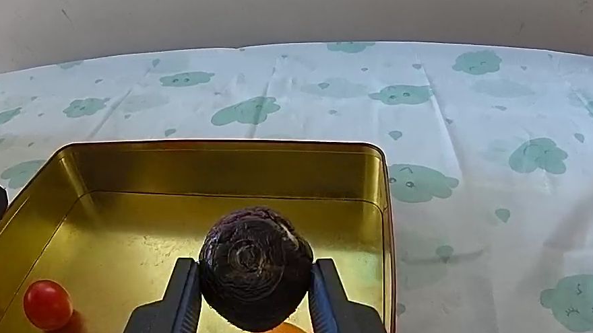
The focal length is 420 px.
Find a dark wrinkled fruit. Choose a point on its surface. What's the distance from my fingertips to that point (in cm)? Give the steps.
Where the fingertips would meet: at (258, 280), depth: about 12.9 cm
Dark wrinkled fruit: at (255, 260), depth: about 11.3 cm
Ahead = object depth - fingertip depth = 11.3 - 12.9 = -1.6 cm
Right of the fingertips: about -0.1 cm
Down from the fingertips: about -1.0 cm
Total distance = sqrt(ahead^2 + right^2 + down^2) = sqrt((-1.6)^2 + (-0.1)^2 + (-1.0)^2) = 1.9 cm
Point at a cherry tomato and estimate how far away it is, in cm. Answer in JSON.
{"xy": [48, 308], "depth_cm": 21.1}
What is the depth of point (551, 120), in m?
0.32
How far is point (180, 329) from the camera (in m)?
0.08
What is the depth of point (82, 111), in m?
0.46
